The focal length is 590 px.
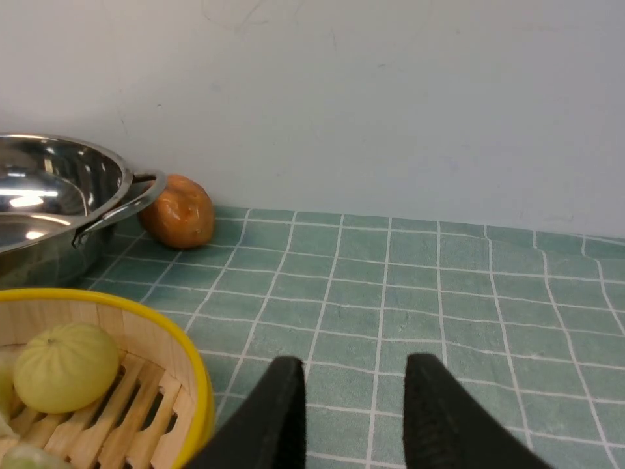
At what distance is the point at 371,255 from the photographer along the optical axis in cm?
55.7

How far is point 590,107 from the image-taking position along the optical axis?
0.531 meters

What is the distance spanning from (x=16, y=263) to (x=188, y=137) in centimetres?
23.9

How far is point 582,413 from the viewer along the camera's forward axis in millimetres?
377

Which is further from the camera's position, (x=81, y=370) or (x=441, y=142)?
(x=441, y=142)

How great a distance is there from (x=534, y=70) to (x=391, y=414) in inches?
13.23

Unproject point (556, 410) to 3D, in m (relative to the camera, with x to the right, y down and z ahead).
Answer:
(0.159, 0.115, 0.379)

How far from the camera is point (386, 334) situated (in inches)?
17.71

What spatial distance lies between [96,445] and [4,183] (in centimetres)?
38.8

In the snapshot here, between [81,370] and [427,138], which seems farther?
[427,138]

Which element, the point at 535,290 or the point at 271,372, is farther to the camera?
the point at 535,290

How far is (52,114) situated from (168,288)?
254 millimetres

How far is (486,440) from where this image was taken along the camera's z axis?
0.267 feet

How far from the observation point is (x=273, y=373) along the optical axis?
0.106 metres

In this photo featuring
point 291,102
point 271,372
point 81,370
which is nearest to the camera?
point 271,372

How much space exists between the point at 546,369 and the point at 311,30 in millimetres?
350

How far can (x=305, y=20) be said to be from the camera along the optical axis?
53.7cm

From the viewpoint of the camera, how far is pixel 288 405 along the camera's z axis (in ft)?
0.308

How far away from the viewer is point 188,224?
539 mm

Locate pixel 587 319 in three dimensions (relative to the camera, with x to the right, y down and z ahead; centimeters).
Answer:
(22.3, 6.9, 47.1)

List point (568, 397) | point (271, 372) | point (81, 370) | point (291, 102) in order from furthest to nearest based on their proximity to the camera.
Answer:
point (291, 102) > point (568, 397) > point (81, 370) > point (271, 372)

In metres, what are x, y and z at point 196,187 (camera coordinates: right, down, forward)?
(-0.109, -0.044, 0.562)

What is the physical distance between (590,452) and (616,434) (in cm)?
2.6
